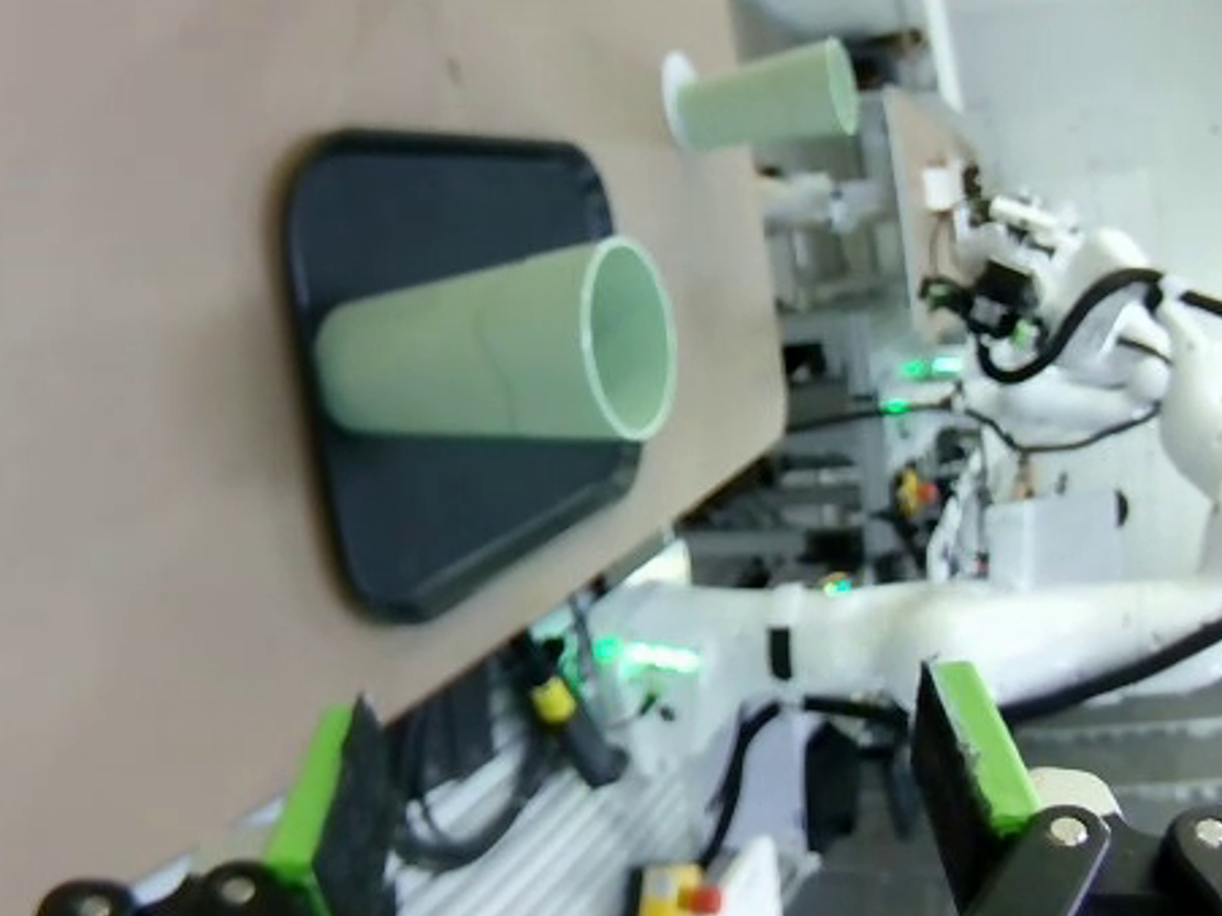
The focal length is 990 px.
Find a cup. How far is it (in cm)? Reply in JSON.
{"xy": [548, 345], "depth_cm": 39.0}
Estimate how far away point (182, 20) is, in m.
0.414
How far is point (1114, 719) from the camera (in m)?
4.429
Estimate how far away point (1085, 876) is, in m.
0.088
